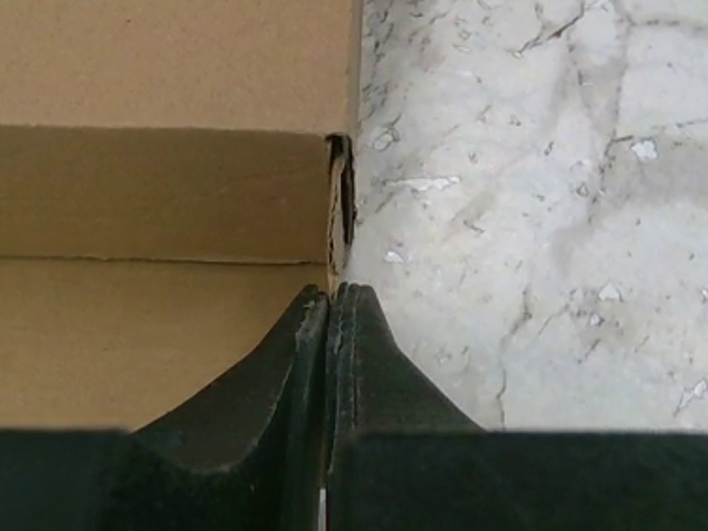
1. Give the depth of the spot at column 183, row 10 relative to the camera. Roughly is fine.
Close to 14 cm.
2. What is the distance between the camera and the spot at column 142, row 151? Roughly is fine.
Looks like 14 cm.
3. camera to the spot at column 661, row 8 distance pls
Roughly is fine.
The depth is 22 cm.
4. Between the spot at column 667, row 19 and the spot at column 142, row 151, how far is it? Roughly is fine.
Around 16 cm.
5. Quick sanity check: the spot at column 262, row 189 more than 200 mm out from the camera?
no
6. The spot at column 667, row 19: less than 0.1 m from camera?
no
